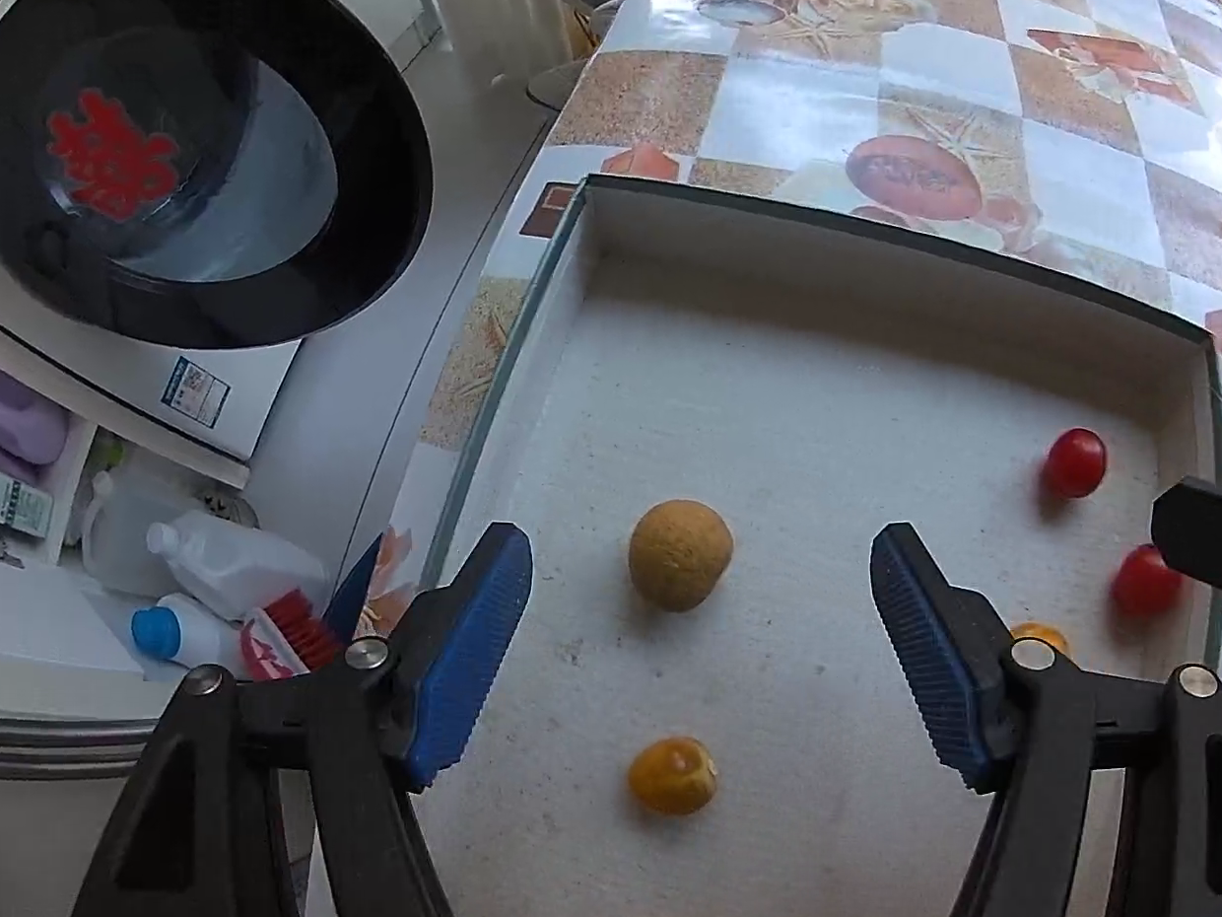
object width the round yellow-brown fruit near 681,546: 0.9 inches
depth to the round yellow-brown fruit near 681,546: 5.5 inches
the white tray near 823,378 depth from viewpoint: 7.1 inches
